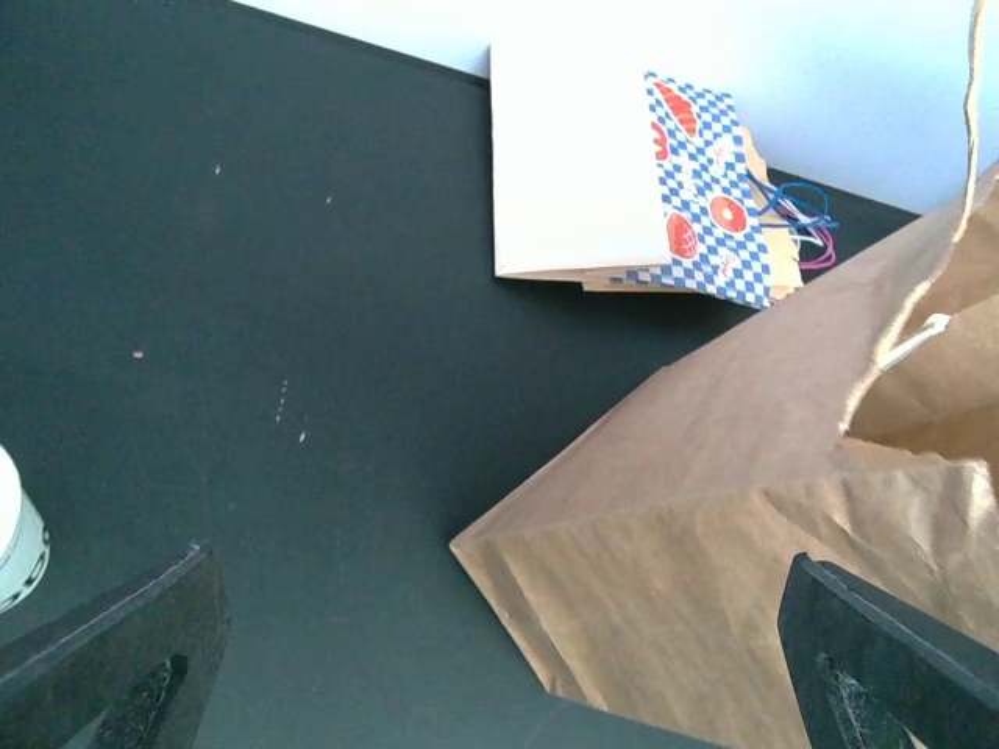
Is the unlidded cream paper cup leftward or rightward of the gripper? Answer: left
How far must I push the gripper forward so the fingertips line up with the unlidded cream paper cup in m? Answer: 0.136
